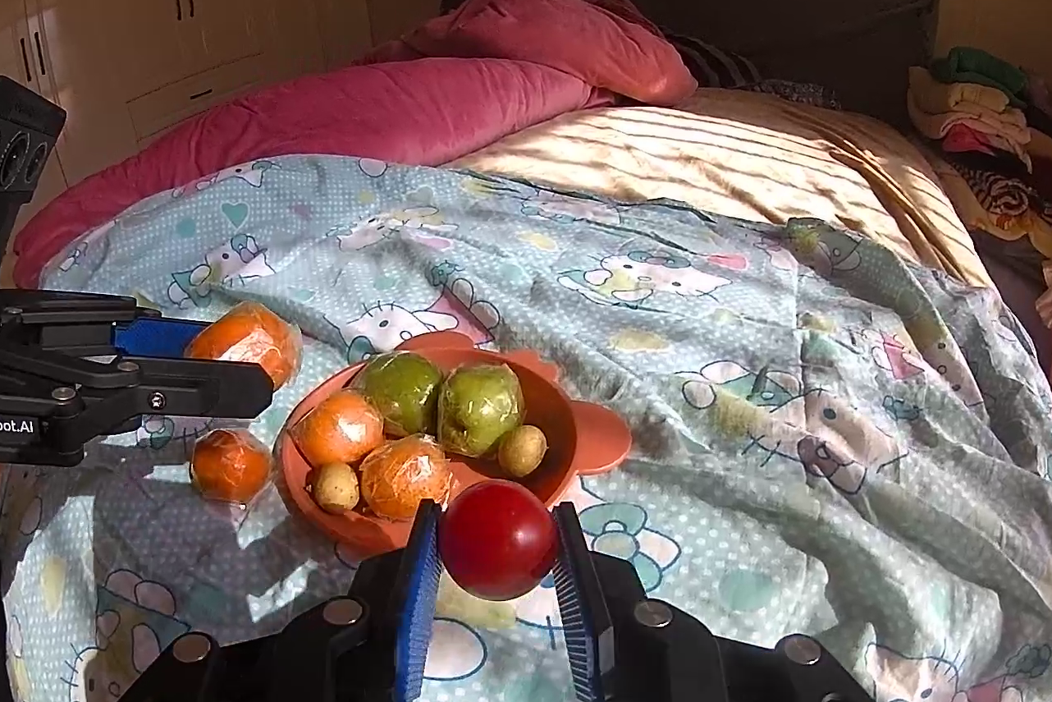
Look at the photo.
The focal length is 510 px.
Q1. How wide should I open the fingers to get around the green fruit at pixel [481, 401], in cm? A rough figure will do.
A1. 4 cm

Q2. Which is nearer to the camera, would you say: the small tan round fruit at pixel [522, 449] or the red tomato at pixel [499, 542]?
A2. the red tomato

Q3. I'm wondering whether the red tomato at pixel [499, 542] is less wide than 1 cm. Answer yes or no.
A3. no

Q4. Give the depth of the orange plate at pixel [590, 438] relative to the camera. In cm, please. A rough figure will do.
A4. 21 cm

